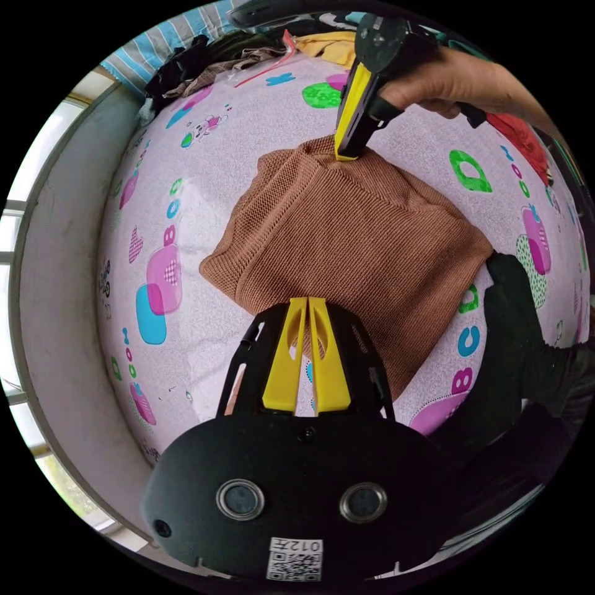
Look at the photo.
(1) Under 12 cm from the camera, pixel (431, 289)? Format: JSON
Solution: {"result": false}
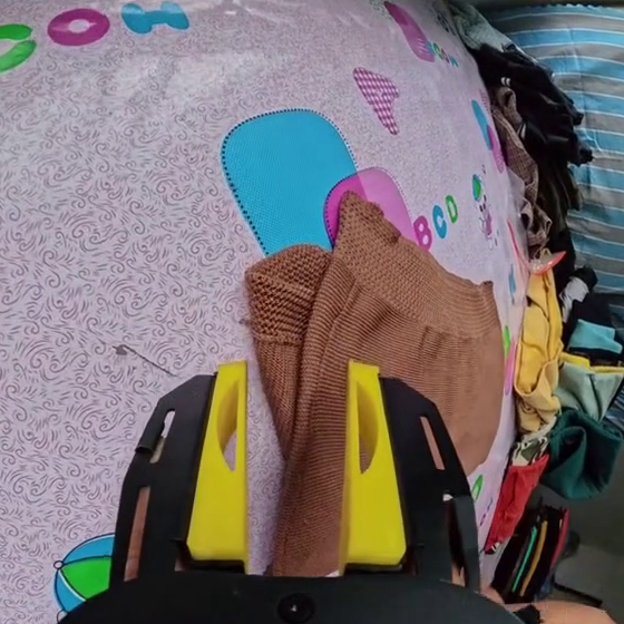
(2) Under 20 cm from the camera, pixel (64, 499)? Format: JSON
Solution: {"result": true}
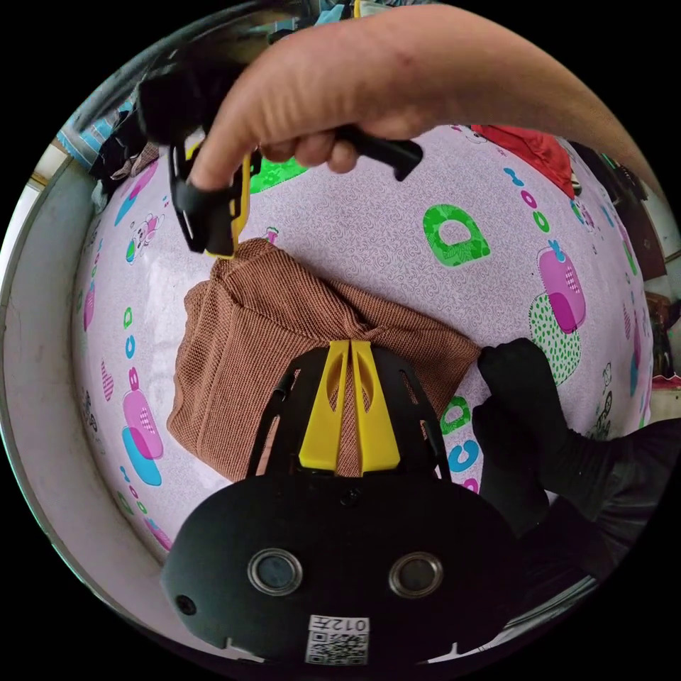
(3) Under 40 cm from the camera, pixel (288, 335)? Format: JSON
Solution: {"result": true}
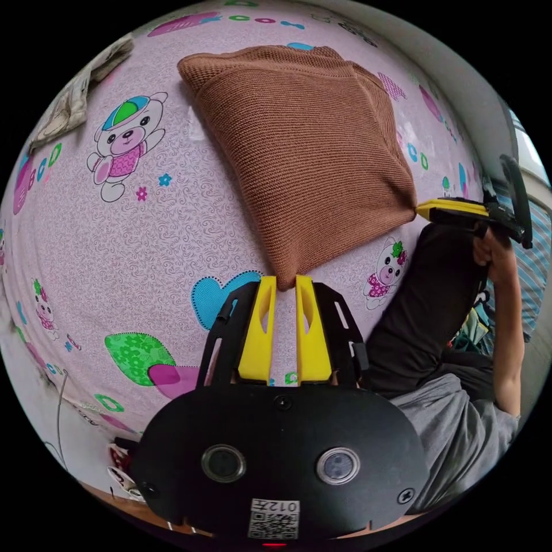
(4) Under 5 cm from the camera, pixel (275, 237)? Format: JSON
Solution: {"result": false}
